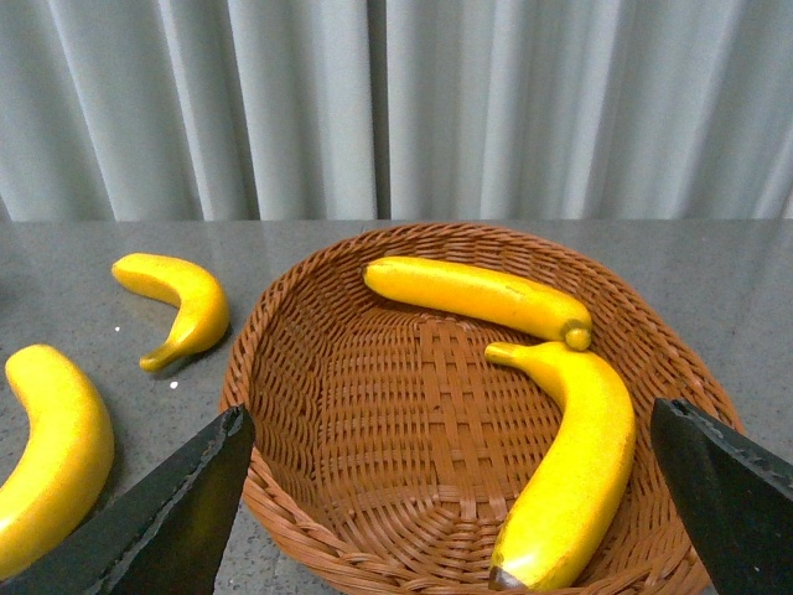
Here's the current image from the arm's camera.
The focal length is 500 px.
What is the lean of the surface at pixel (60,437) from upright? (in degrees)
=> 78
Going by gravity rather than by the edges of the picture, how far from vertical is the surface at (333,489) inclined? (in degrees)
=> 83
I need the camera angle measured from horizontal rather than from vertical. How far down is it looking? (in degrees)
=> 29
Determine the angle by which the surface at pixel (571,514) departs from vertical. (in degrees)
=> 80
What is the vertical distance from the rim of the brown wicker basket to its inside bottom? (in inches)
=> 2.3
